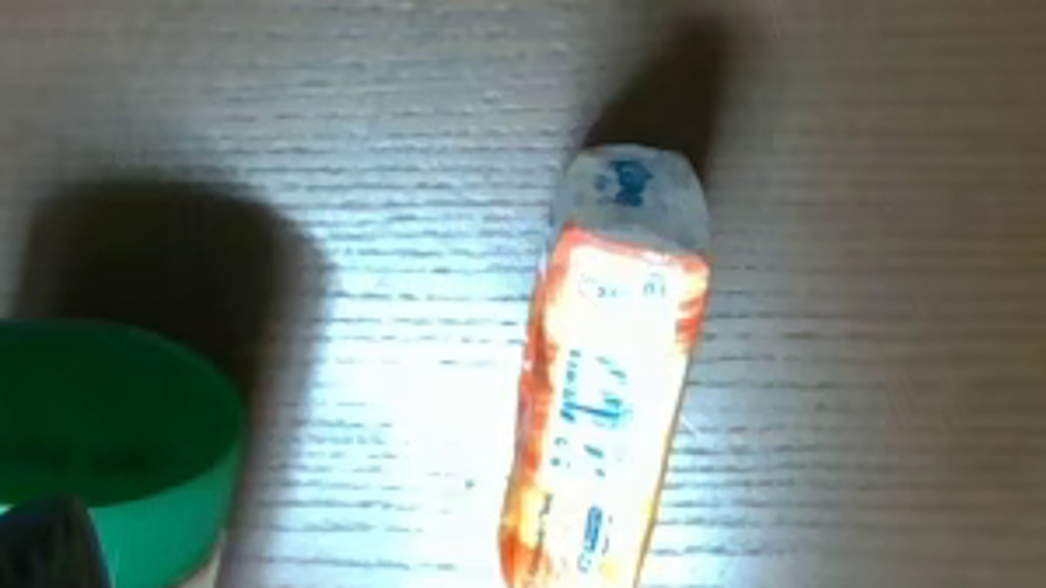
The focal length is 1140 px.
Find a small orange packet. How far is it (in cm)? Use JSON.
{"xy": [617, 309], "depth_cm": 18.6}
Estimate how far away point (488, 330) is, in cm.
24.7
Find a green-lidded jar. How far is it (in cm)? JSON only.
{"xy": [19, 411], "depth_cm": 20.8}
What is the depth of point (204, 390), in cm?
22.9
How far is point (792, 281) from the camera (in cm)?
24.3
